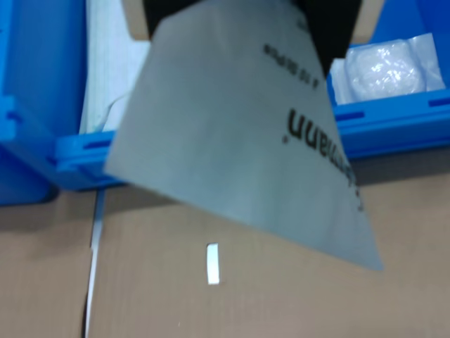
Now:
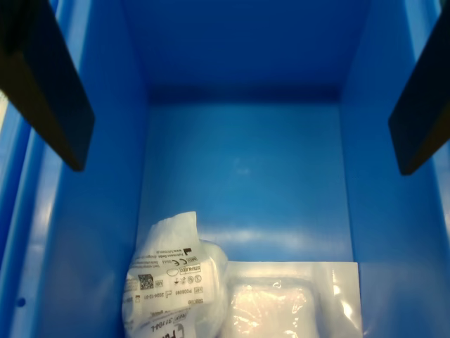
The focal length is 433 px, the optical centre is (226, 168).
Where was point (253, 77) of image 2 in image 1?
out of view
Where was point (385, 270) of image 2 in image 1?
out of view
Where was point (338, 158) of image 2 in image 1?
out of view
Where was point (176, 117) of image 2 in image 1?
out of view
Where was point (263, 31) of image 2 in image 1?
out of view
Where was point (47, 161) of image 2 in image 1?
out of view
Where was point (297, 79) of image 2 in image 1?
out of view
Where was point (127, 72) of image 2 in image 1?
out of view
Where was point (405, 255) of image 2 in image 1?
out of view
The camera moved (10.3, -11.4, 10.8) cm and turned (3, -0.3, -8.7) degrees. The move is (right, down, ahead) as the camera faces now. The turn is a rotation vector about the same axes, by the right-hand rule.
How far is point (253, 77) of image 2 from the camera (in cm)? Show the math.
In image 1: out of view, so can't triangulate
Depth ≈ 28.0 cm
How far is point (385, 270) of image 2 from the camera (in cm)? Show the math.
In image 1: out of view, so can't triangulate
Depth ≈ 20.5 cm
